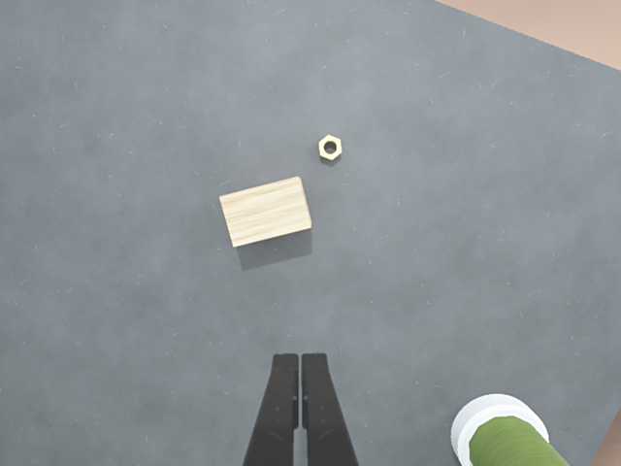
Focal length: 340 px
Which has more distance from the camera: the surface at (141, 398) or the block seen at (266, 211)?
The surface at (141, 398)

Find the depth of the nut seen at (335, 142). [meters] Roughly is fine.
About 0.31 meters

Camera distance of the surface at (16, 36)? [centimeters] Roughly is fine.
About 31 centimeters

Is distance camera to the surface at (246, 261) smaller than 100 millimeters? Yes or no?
No

